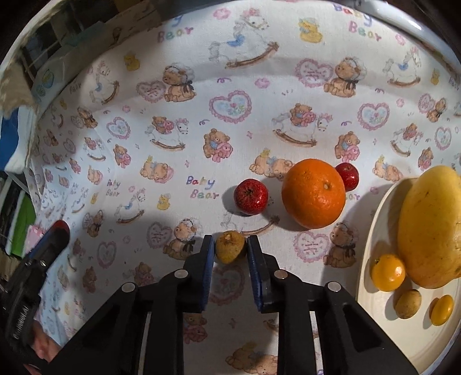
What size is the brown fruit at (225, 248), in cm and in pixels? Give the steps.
True size ≈ 2.3 cm
Edge pixels: (217, 257), (241, 234)
Size in the image = √((241 - 217)² + (257 - 234)²) = 33 px
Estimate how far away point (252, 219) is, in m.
0.141
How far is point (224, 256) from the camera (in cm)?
11.4
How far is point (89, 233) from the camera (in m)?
0.168
